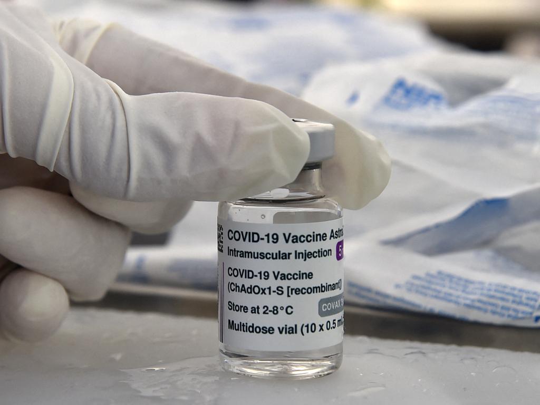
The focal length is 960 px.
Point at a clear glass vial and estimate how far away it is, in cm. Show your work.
Pixel: (289, 210)
Opposite edges: (273, 377), (304, 119)
Size in pixels = √((304 − 273)² + (377 − 119)²) = 260 px
Physical size ≈ 4.9 cm
Depth = focal length × physical size ÷ size in pixels = 960 × 4.9 ÷ 260 = 18.1 cm
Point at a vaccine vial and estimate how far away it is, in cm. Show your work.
Pixel: (282, 275)
Opposite edges: (271, 376), (301, 119)
Size in pixels = √((301 − 271)² + (376 − 119)²) = 259 px
Physical size ≈ 4.9 cm
Depth = focal length × physical size ÷ size in pixels = 960 × 4.9 ÷ 259 = 18.2 cm
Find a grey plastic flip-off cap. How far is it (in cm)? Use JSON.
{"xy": [318, 139], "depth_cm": 17.5}
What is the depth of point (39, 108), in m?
0.172
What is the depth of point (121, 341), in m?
0.210
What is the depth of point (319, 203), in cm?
18.5
